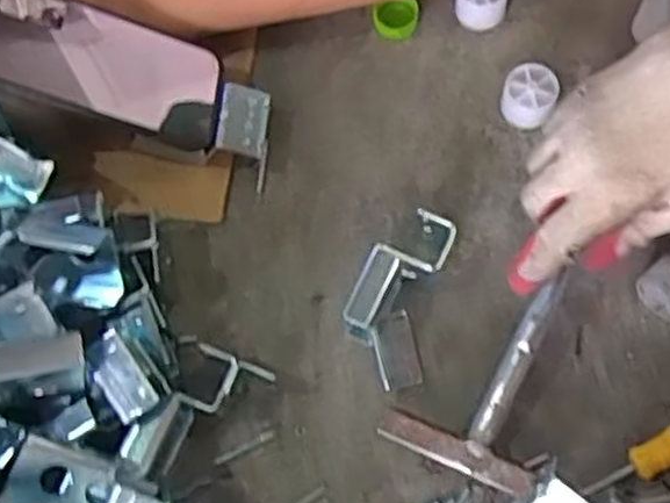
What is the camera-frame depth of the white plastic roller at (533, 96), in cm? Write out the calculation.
Edge pixels: (530, 62), (530, 131)
Physical size across the view ≈ 4.5 cm
Size in pixels = 131 - 62 = 69 px
Focal length ≈ 860 px
Distance from the camera = focal length × physical size / size in pixels = 860 × 4.5 / 69 = 56.1 cm
